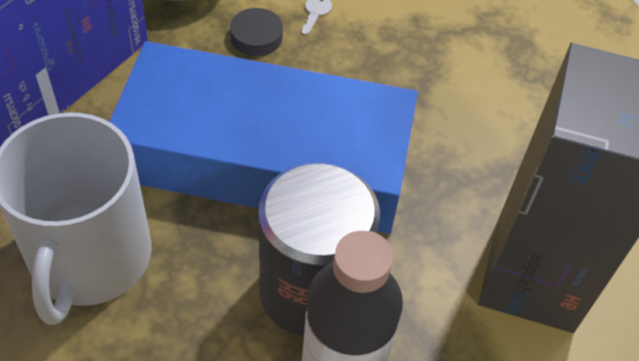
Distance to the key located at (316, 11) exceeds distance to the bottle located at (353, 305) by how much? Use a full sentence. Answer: In this image, the key located at (316, 11) is behind the bottle located at (353, 305) by roughly 31.7 centimeters.
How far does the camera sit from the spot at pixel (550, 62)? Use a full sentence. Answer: Looking through the camera, the spot at pixel (550, 62) is about 75.7 centimeters away.
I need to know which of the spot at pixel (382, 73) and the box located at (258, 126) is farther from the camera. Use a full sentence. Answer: Looking at the spot at pixel (382, 73) and the box located at (258, 126), the one further back is the spot at pixel (382, 73).
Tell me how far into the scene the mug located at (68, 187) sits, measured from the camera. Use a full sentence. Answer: In this image, the depth of the mug located at (68, 187) is roughly 62.3 centimeters.
